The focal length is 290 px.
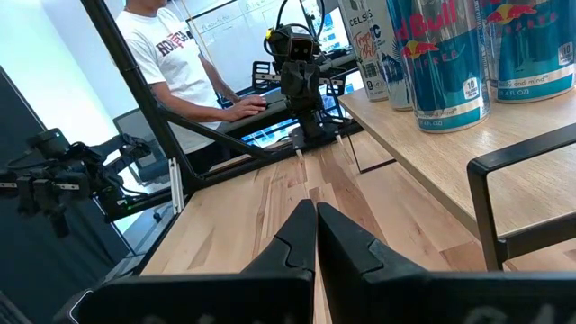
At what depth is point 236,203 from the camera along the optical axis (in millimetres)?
627

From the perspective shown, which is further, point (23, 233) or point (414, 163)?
point (23, 233)

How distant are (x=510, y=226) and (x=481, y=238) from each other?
0.45 inches

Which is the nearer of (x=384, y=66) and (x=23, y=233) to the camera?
(x=384, y=66)

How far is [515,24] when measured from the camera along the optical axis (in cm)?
19.3

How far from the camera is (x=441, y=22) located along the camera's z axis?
184 mm

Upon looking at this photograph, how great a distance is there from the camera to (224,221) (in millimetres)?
567

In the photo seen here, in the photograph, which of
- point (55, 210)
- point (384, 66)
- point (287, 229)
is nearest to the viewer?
point (287, 229)

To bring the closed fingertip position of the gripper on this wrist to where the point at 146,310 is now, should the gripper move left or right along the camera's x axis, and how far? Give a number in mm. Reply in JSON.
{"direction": "left", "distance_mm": 29}

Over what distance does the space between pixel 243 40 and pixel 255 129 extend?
8.425 ft

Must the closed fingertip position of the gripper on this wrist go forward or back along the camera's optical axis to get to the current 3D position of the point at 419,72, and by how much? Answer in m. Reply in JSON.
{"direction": "forward", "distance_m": 0.095}

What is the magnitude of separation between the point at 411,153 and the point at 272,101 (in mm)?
1116

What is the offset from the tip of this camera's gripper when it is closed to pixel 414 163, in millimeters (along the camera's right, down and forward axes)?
(70, -18, 87)

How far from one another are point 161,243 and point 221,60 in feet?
10.633

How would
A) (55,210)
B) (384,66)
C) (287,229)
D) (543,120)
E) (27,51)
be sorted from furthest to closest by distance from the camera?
(27,51) → (55,210) → (384,66) → (543,120) → (287,229)

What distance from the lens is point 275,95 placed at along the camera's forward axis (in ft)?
4.342

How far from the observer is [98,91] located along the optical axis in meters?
3.110

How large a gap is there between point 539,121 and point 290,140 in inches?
27.74

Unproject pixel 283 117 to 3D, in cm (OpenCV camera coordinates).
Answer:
(-4.1, -18.0, 117.4)

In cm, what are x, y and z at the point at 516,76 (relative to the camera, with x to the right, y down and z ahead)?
(15.9, -6.2, 20.7)

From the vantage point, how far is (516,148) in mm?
109

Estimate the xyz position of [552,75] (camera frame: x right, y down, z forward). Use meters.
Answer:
(0.175, -0.059, 0.196)

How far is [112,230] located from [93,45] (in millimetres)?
1884

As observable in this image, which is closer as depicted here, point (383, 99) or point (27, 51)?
point (383, 99)

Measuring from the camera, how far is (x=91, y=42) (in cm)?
293.1

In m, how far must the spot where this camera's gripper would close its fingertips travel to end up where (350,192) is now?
0.396

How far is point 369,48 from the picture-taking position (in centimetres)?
33.3
